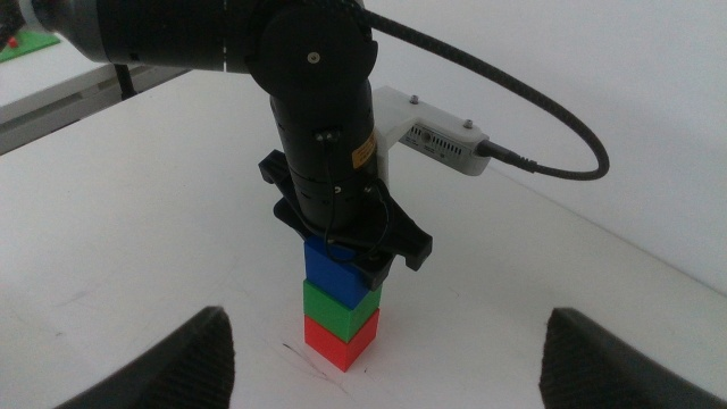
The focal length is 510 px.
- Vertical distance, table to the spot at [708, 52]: 244 mm
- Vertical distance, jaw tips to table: 343 mm
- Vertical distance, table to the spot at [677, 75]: 213 mm
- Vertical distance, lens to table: 448 mm
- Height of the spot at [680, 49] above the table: 237 mm
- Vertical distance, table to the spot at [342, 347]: 41 mm
